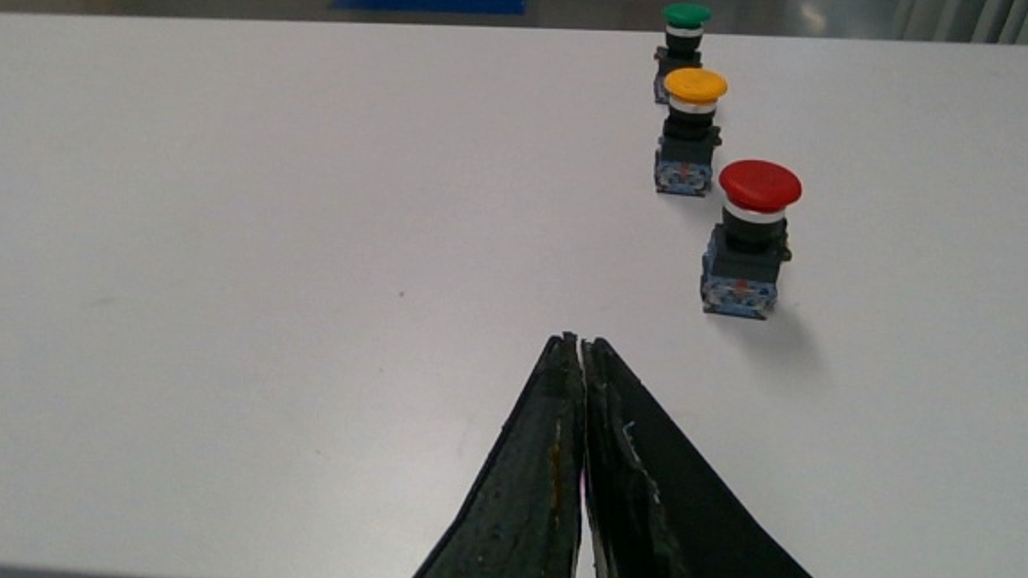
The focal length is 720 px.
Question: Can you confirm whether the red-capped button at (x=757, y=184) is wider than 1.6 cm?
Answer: Yes

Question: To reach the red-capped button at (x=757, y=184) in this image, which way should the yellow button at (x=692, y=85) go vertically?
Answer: Down

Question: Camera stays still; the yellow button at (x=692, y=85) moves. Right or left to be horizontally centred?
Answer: Left

